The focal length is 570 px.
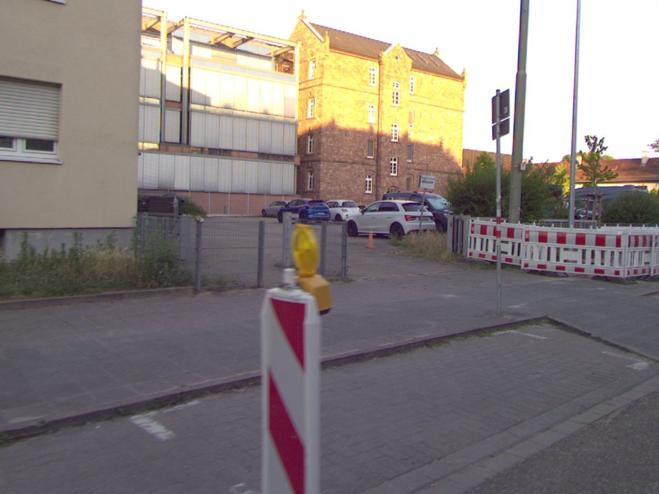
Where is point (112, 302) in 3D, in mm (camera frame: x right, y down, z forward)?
(-2889, 702, 7563)

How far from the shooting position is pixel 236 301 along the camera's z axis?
8194mm

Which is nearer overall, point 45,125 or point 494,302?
point 494,302

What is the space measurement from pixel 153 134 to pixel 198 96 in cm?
537

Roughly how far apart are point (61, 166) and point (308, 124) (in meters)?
51.8

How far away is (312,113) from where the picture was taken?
6030 centimetres

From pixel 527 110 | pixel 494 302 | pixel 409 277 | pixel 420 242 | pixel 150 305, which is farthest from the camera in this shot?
pixel 420 242

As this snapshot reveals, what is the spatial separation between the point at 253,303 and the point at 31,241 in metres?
4.62

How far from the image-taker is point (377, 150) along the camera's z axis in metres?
63.6

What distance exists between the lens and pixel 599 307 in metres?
8.99

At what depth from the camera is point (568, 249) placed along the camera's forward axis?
678 inches

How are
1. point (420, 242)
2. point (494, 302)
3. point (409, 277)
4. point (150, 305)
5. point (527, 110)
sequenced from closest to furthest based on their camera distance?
1. point (150, 305)
2. point (494, 302)
3. point (409, 277)
4. point (527, 110)
5. point (420, 242)

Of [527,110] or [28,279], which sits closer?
[28,279]

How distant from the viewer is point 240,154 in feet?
173

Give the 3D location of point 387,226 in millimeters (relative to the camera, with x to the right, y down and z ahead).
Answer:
(2137, -744, 21060)

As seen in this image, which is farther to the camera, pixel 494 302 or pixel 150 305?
pixel 494 302

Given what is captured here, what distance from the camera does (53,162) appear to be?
10.00 m

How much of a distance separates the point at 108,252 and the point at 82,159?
2.11 m

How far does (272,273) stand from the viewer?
11.1 meters

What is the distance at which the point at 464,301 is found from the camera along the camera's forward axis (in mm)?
8953

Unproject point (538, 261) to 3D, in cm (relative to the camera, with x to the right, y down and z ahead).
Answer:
(483, 32, 1344)

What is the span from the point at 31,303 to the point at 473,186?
548 inches

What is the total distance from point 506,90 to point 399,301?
340cm
